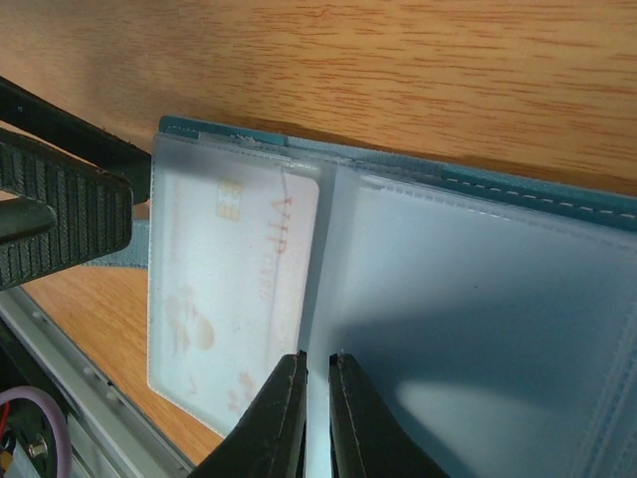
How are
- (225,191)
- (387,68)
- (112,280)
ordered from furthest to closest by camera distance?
(112,280), (225,191), (387,68)

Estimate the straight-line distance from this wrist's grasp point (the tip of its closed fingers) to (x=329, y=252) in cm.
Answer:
3.0

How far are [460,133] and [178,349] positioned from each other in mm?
110

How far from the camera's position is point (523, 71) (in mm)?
73

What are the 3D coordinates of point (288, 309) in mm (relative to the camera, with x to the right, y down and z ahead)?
(-7, 20, 105)

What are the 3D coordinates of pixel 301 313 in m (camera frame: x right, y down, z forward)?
(-0.004, 0.020, 0.103)

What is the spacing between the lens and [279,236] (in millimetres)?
103

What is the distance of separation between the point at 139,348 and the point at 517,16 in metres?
0.186

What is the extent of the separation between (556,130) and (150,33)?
137 mm

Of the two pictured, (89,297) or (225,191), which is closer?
(225,191)

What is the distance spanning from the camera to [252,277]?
110mm

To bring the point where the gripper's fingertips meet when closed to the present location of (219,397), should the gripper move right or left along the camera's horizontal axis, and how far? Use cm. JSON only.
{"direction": "left", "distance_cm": 3.2}

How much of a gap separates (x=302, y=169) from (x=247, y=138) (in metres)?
0.023

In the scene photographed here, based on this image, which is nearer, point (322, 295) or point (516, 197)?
point (516, 197)

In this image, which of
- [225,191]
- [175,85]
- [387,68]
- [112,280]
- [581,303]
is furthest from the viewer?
[112,280]

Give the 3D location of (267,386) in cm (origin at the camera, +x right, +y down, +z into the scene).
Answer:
(-0.9, 2.9, 7.5)

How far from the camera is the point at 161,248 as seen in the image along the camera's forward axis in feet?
0.420

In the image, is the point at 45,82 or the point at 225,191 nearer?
the point at 225,191

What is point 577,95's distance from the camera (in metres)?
0.069

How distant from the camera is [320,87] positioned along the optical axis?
10.1cm

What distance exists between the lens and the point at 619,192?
6.7 cm

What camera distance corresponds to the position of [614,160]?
67mm

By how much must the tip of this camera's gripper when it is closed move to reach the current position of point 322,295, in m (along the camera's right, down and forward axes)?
(0.001, -0.019, 0.003)

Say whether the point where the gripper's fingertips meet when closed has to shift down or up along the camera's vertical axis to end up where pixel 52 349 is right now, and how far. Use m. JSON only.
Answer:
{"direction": "down", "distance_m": 0.044}

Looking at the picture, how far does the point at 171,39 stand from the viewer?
13.5 centimetres

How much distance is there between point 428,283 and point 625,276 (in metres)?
0.032

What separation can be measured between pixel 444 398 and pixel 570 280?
3.4cm
